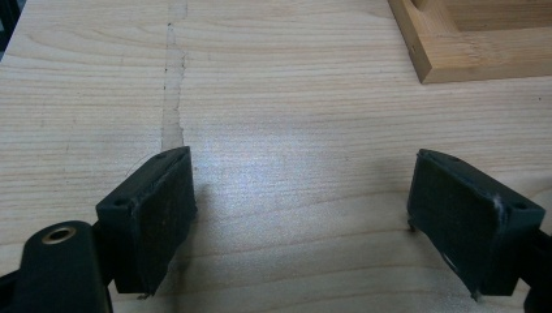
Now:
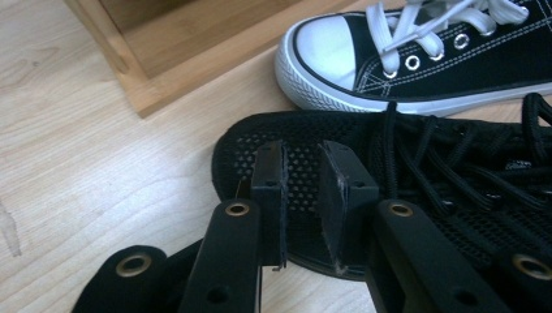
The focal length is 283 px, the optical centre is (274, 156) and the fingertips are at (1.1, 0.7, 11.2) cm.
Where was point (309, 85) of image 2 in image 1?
out of view
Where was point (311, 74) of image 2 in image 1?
out of view
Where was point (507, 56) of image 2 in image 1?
out of view
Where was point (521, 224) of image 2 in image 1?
out of view
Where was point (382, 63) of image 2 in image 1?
out of view
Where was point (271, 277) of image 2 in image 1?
out of view
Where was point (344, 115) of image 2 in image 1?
out of view
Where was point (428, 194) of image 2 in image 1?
out of view
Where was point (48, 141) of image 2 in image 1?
[273, 56]
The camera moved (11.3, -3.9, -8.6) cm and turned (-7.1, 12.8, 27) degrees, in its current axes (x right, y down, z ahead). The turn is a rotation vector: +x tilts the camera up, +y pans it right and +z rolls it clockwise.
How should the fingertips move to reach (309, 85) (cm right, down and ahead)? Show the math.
Same point in image 1: out of view, so can't triangulate
Depth ≈ 18.6 cm
Right of the camera = (x − centre x) × depth / focal length = (309 − 274) × 18.6 / 283 = 2.3 cm
Down from the camera = (y − centre y) × depth / focal length = (85 − 156) × 18.6 / 283 = -4.7 cm
From the fingertips = (right, down, depth) − fingertips = (2.3, -4.7, 18.6) − (1.1, 0.7, 11.2) = (1.2, -5.4, 7.4) cm
Between the fingers? no
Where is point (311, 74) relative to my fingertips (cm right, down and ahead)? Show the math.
Same point in image 1: out of view, so can't triangulate
Depth ≈ 18.5 cm
Right of the camera = (x − centre x) × depth / focal length = (311 − 274) × 18.5 / 283 = 2.4 cm
Down from the camera = (y − centre y) × depth / focal length = (74 − 156) × 18.5 / 283 = -5.4 cm
From the fingertips = (right, down, depth) − fingertips = (2.4, -5.4, 18.5) − (1.1, 0.7, 11.2) = (1.3, -6.1, 7.3) cm
Between the fingers? no
